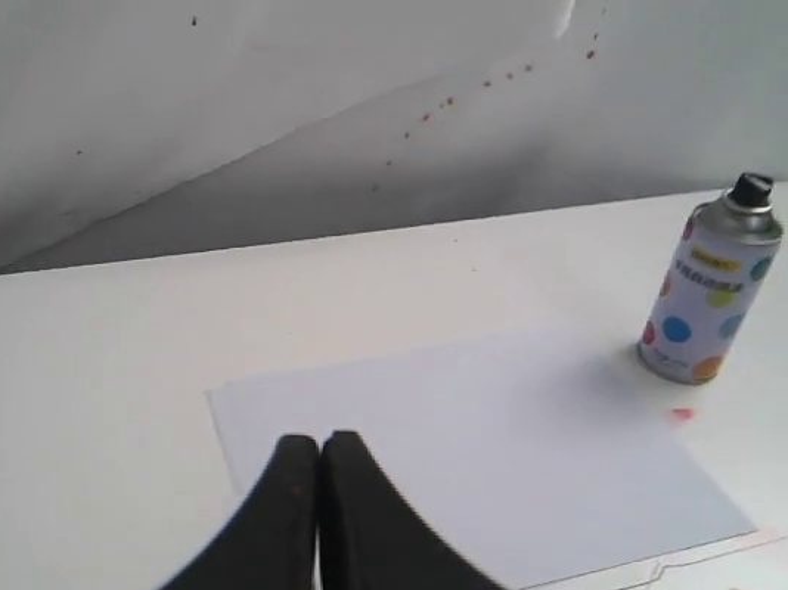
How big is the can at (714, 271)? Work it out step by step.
True size ≈ 16.4 cm
Edges: (665, 378), (760, 175)
Apparent size = √((760 - 665)² + (378 - 175)²) = 224 px
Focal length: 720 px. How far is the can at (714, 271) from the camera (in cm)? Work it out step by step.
Depth = focal length · true size / apparent size = 720 · 16.4 / 224 = 52.7 cm
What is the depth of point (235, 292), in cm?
64.8
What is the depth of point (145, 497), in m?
0.474
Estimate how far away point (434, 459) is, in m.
0.508
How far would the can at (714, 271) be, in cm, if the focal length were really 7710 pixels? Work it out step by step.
Depth = focal length · true size / apparent size = 7710 · 16.4 / 224 = 564.5 cm
